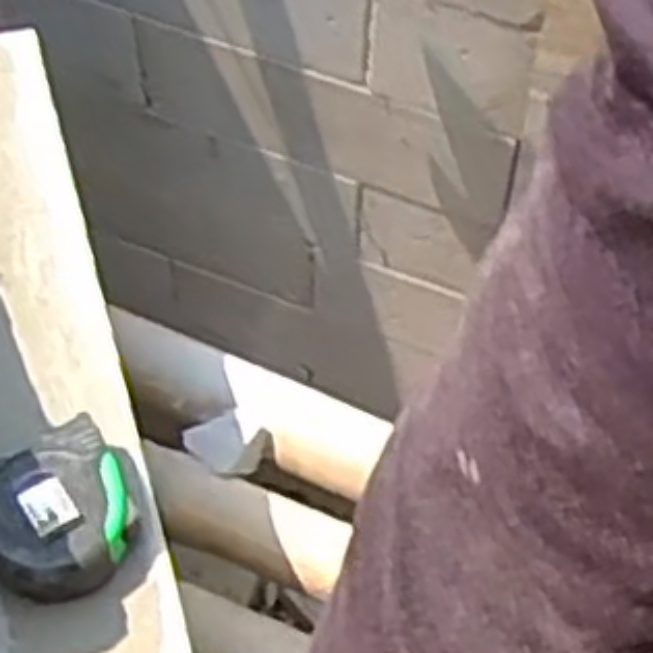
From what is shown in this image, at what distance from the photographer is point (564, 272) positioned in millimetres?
195

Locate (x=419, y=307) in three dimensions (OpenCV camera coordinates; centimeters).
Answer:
(17.3, -3.4, 243.1)

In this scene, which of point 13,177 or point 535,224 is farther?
point 13,177

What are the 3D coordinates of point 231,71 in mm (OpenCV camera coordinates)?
(-149, -402, 2098)

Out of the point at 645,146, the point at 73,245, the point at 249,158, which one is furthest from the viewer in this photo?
the point at 249,158

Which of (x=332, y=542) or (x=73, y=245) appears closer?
(x=73, y=245)

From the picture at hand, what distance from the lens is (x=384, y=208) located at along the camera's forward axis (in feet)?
7.172

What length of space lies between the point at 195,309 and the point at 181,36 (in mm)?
639

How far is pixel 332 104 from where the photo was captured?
2.054 metres

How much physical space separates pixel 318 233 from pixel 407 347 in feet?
0.956

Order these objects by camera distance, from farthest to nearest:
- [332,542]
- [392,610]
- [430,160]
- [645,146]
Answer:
[430,160]
[332,542]
[392,610]
[645,146]

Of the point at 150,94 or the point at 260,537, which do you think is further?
the point at 150,94

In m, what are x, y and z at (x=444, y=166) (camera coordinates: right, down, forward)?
(0.182, -0.246, 2.028)

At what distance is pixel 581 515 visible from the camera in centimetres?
20.0

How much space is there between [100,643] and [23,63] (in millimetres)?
437

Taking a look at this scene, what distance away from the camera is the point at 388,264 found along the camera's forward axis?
2302mm

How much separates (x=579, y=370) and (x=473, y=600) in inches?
2.01

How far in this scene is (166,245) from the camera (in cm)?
247.1

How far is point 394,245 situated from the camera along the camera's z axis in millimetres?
2253

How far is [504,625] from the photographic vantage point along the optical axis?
0.219 meters

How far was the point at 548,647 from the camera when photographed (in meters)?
0.215

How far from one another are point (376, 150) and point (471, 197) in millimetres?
171
